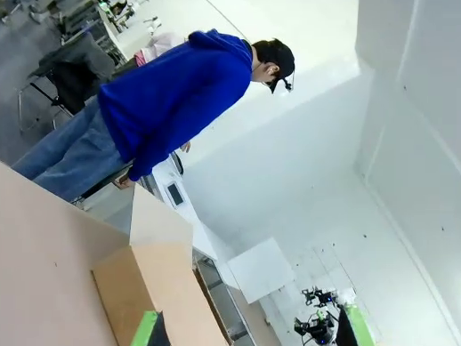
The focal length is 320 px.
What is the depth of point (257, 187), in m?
2.869
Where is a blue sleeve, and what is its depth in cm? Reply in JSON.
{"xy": [212, 99], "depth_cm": 116.2}
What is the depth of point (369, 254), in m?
3.042
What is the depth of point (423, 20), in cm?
149.1
